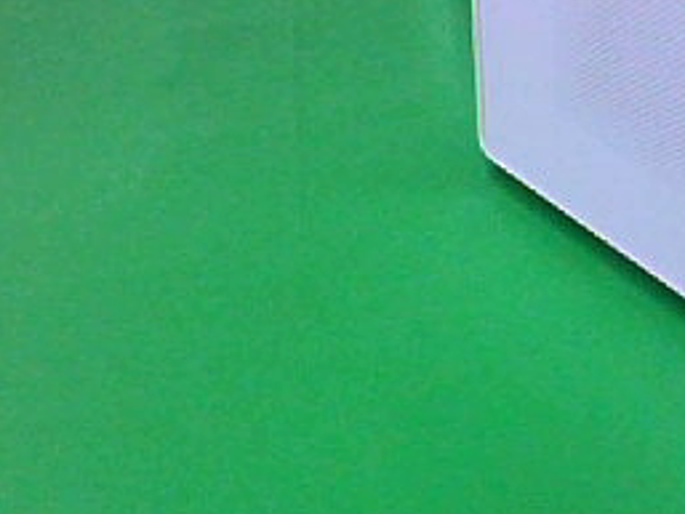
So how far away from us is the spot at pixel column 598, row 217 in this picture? Its depth is about 18.0 in.
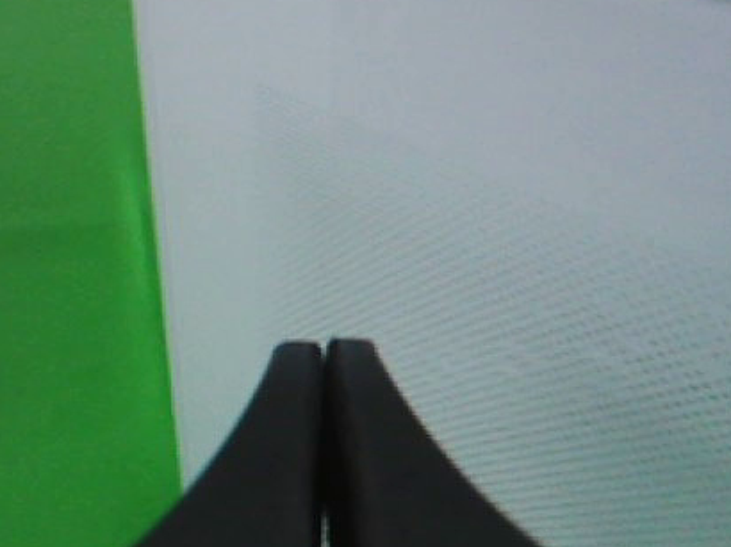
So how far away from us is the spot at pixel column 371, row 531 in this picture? Its depth is about 3.1 in.
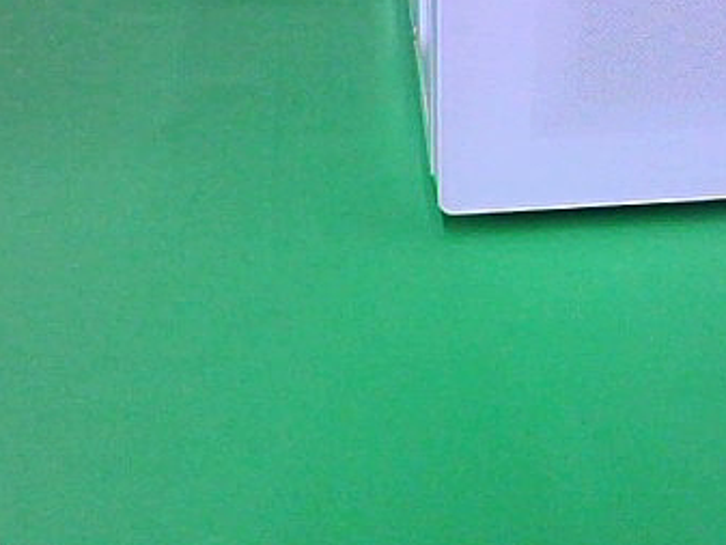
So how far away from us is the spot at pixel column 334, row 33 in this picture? Its depth is about 27.8 in.
